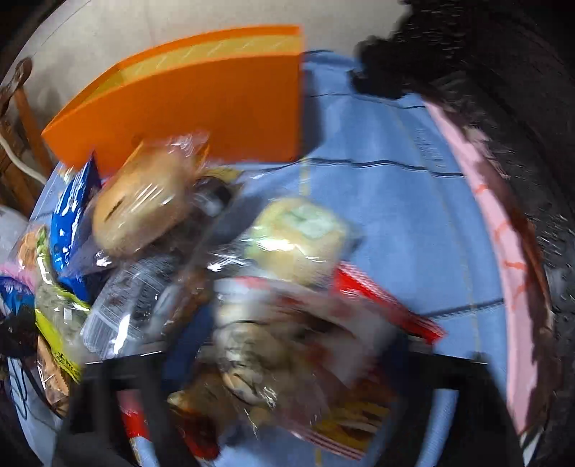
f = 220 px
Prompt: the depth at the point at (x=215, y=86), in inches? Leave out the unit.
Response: 5.2

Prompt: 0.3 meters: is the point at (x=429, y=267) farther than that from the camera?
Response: no

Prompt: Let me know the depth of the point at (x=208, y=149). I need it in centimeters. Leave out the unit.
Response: 19.1

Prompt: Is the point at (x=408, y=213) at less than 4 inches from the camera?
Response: no

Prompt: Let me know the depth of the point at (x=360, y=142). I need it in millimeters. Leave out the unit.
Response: 231

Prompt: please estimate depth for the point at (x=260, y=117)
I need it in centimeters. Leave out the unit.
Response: 16.2

